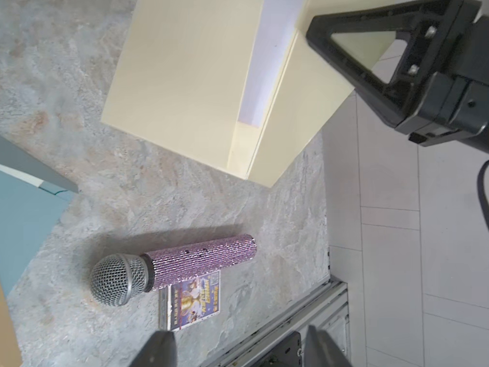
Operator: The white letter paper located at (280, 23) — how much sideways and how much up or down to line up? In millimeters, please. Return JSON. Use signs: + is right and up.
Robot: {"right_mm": 27, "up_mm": 65}
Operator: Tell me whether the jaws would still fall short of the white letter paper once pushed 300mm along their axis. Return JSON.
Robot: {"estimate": false}
